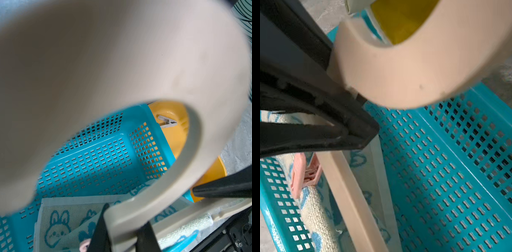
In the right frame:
When the surface at (339,48) and the surface at (505,218) are compared by distance to the camera, the closer is the surface at (339,48).
Relative to the surface at (306,87), the surface at (467,138) is further back by 25.7cm.
The z-distance from the camera to the surface at (503,182) is 31.4cm.
A straight line from the surface at (339,48) to the surface at (306,87) would be 2.2cm long.
Along the camera's viewing axis, the surface at (312,81) is 7.4cm out.
